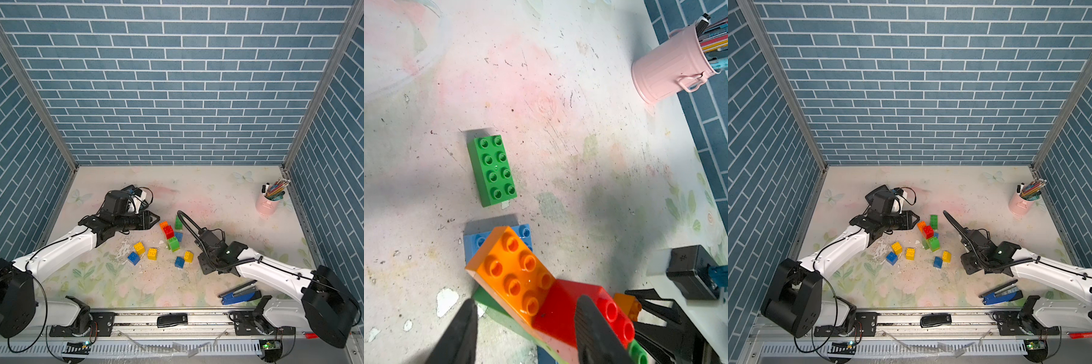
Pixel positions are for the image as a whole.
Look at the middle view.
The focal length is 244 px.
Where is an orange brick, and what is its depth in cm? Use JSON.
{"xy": [514, 267], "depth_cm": 14.4}
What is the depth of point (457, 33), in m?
0.28
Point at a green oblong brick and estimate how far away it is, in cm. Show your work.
Pixel: (493, 169)
Edge pixels: (483, 137), (500, 203)
Span in the image = √((500 − 483)² + (203 − 137)²) = 68 px
True span ≈ 6.3 cm
Depth = focal length × true span / span in the image = 244 × 6.3 / 68 = 22.6 cm
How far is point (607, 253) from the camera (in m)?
0.33
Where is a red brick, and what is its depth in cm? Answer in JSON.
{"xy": [568, 309], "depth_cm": 13.5}
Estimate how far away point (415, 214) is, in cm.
21.3
